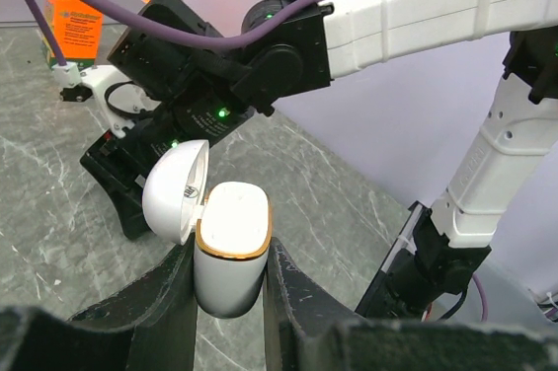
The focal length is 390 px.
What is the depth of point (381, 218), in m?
0.703
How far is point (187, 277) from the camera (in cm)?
10.5
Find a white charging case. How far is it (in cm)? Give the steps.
Pixel: (230, 225)
Edge pixels: (169, 149), (259, 291)
Size in pixels = √((259 - 169)² + (291 - 149)²) = 168 px
True size ≈ 5.2 cm
Depth = focal length × true size / size in pixels = 390 × 5.2 / 168 = 12.1 cm
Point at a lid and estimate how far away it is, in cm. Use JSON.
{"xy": [176, 181], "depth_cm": 11.1}
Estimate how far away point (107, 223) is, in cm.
45.0
